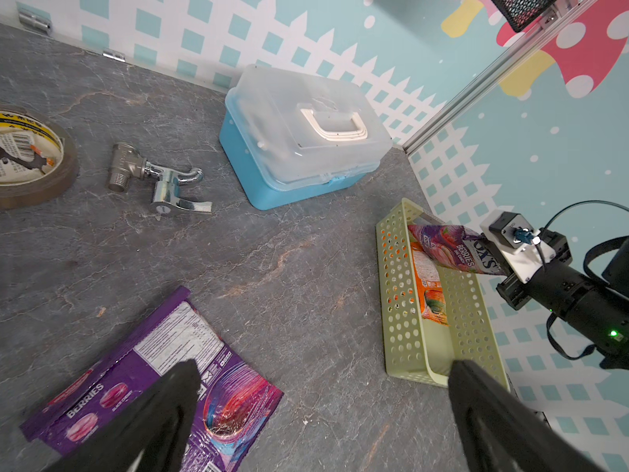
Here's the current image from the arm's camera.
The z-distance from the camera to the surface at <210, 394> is 0.255m.
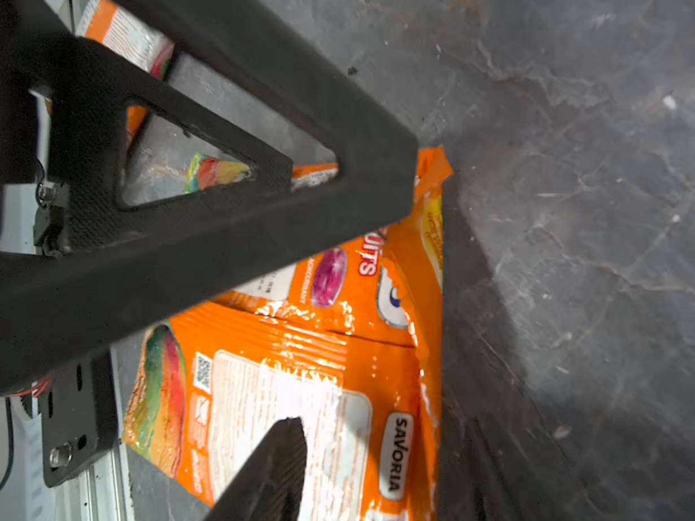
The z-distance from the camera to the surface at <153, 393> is 0.176m.
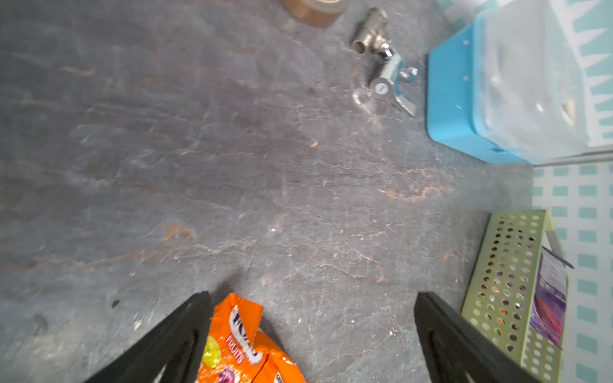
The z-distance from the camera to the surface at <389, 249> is 0.277m.
